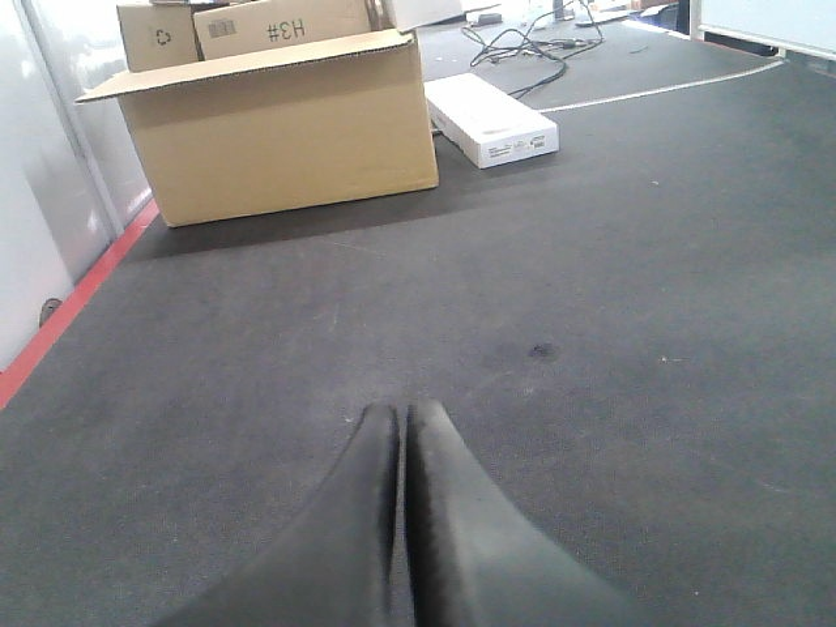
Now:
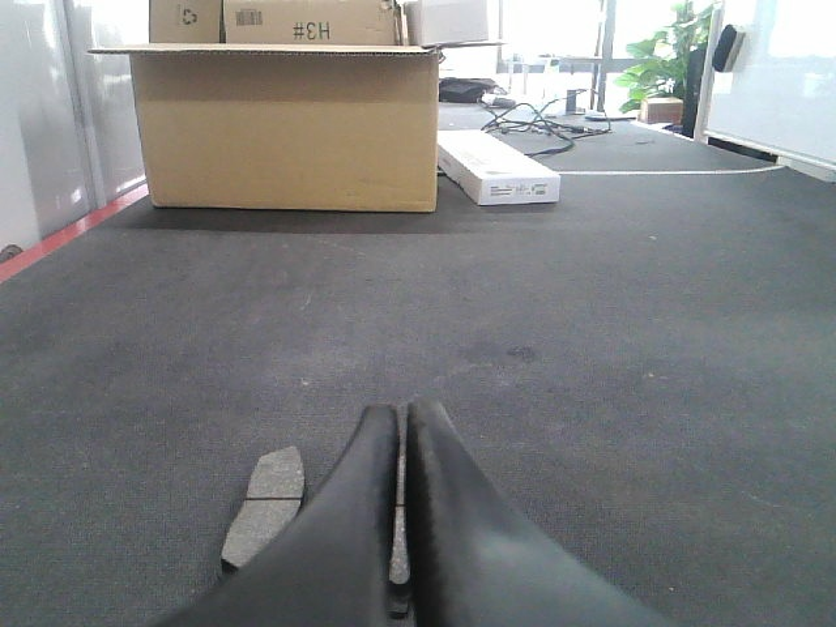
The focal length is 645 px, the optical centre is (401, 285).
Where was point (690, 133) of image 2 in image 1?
[685, 29]
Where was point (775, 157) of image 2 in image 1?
[773, 50]
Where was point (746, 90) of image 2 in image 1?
out of view
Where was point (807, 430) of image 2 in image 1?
[813, 400]
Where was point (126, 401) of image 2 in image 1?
[195, 465]
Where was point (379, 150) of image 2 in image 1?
[374, 137]
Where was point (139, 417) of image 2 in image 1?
[210, 481]
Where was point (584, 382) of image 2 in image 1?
[603, 376]
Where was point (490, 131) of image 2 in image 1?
[480, 62]
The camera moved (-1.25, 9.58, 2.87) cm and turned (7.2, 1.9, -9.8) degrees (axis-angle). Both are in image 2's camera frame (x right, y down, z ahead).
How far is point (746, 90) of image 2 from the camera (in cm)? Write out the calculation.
In image 1: out of view, so can't triangulate
Depth ~ 159.8 cm
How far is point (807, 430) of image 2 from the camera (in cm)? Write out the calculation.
In image 1: (813, 400)
Lens distortion: small
With the camera's turn undone = (813, 400) rotated by (-7.2, -1.9, 9.8) degrees = (766, 551)
Parallax in y = 551 - 430 = 121 px
Pixels from centre = 551 - 285 = 266 px
Depth = (focal length * move down - pixels from centre * move ahead) / parallax = (645 * 9.58 - 266 * 2.87) / 121 = (6179.1 - 763.42) / 121 = 5415.68 / 121 = 44.8 cm
